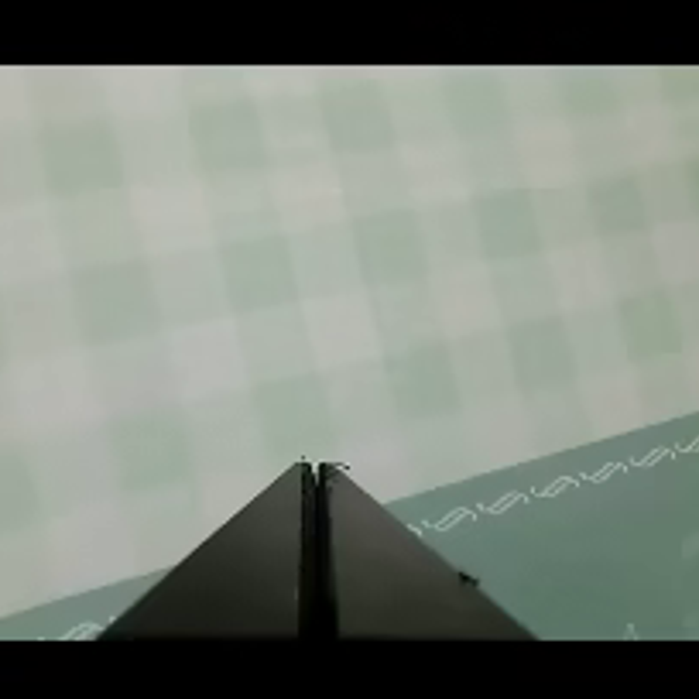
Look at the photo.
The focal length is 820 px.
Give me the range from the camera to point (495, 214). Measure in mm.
Roughly 492 millimetres from the viewpoint.

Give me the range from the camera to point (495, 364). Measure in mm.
It's 479 millimetres away.

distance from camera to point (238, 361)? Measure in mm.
Point (238, 361) sits about 433 millimetres away.

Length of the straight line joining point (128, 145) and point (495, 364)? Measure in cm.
Around 23.6 centimetres.

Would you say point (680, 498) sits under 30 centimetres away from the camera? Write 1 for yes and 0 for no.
0

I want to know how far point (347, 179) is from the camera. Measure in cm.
Looks like 46.6 centimetres.

